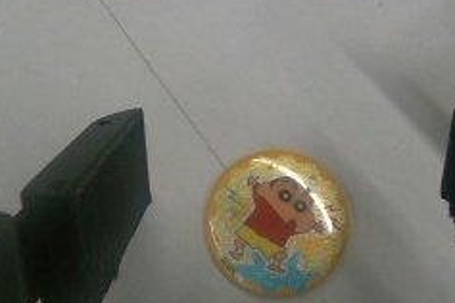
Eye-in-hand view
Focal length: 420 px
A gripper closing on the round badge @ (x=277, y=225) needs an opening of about 4.2 centimetres.
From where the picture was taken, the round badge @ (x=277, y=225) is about 12.5 centimetres away.
